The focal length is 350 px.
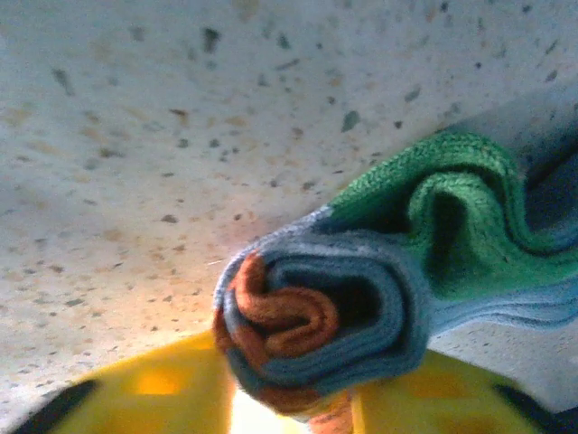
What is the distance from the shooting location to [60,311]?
0.08 m

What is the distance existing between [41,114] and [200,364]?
5.2 cm

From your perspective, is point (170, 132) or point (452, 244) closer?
point (170, 132)

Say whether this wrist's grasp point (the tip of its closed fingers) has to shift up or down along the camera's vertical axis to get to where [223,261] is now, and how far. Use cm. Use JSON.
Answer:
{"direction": "up", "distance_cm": 2.3}

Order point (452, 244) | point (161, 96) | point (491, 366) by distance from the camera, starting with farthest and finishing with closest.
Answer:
point (491, 366) → point (452, 244) → point (161, 96)

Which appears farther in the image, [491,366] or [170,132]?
[491,366]

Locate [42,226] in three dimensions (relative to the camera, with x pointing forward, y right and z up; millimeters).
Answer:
(64, -46, -2)

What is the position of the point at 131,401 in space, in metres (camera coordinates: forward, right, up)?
(0.057, -0.026, -0.031)

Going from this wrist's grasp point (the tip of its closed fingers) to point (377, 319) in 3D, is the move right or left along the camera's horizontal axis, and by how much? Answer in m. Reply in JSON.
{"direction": "right", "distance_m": 0.017}

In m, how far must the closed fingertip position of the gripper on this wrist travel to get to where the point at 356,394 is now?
0.03

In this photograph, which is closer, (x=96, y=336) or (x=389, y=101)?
(x=389, y=101)

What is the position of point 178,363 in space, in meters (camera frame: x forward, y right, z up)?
(0.070, -0.022, -0.029)

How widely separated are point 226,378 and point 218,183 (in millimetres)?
37

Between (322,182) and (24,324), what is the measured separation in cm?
7.9

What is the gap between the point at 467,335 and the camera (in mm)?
168

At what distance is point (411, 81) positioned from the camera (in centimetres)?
6.1

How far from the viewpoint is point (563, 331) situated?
0.666ft

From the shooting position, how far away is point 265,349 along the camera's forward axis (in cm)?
7.2

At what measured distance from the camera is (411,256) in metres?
0.07

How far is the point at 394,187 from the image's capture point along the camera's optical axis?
0.07m

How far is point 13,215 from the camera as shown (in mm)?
61

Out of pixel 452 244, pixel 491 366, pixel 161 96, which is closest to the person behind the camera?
pixel 161 96

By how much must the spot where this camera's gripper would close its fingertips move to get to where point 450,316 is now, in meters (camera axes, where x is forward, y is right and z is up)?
(0.012, 0.047, 0.004)

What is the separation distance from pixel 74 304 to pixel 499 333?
0.617 feet

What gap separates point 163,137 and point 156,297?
1.84 inches

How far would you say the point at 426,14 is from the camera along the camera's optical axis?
0.174 feet

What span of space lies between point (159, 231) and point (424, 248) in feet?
0.18
